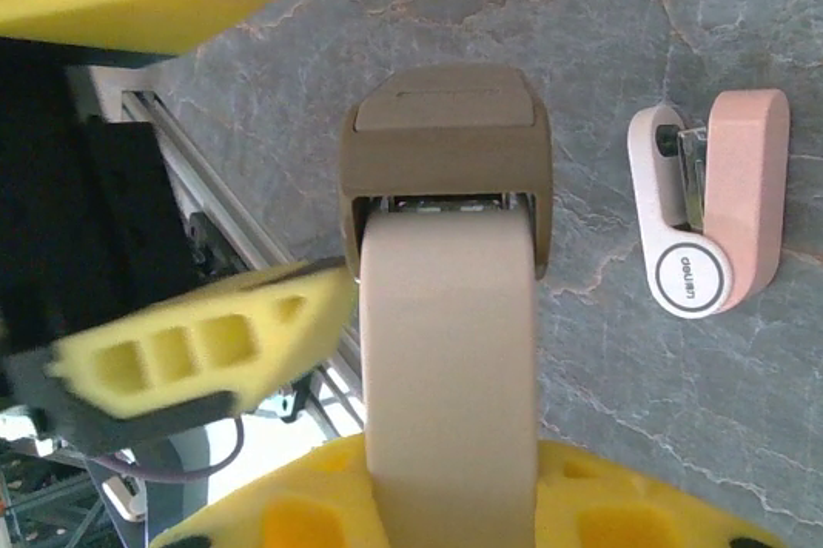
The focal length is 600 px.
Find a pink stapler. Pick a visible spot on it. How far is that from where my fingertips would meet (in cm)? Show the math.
Where the fingertips would meet: pixel (471, 470), depth ≈ 9.3 cm
Pink stapler: pixel (706, 183), depth ≈ 17.4 cm
Forward = object depth - fingertip depth = 17.4 - 9.3 = 8.1 cm
Right of the fingertips ≈ 6.9 cm
Down from the fingertips ≈ -5.3 cm
Distance = sqrt(forward^2 + right^2 + down^2) = sqrt(8.1^2 + 6.9^2 + (-5.3)^2) = 11.9 cm
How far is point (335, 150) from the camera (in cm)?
35.5
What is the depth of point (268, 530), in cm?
7.0
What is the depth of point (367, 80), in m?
0.322
